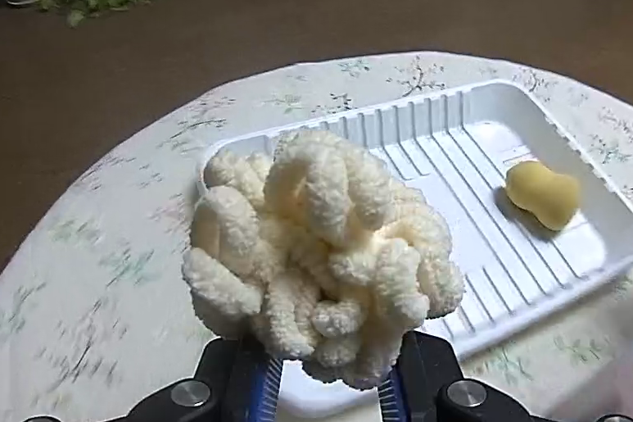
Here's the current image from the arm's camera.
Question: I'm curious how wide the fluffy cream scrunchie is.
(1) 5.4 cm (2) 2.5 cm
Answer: 1

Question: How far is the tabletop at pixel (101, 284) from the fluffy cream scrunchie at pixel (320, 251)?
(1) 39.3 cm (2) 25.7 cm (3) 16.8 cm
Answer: 2

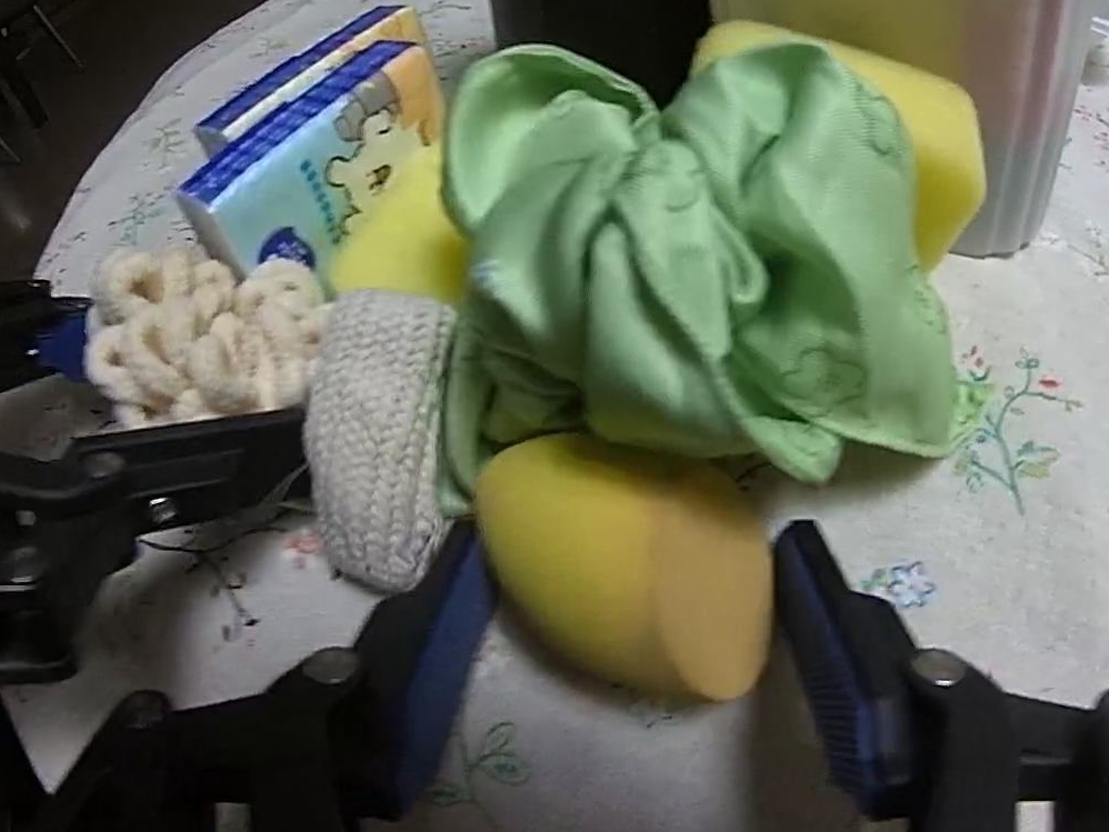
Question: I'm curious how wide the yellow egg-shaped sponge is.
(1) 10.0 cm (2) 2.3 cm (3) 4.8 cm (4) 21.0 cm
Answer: 3

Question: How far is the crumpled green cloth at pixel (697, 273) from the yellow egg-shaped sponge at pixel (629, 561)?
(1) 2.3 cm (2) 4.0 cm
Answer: 2

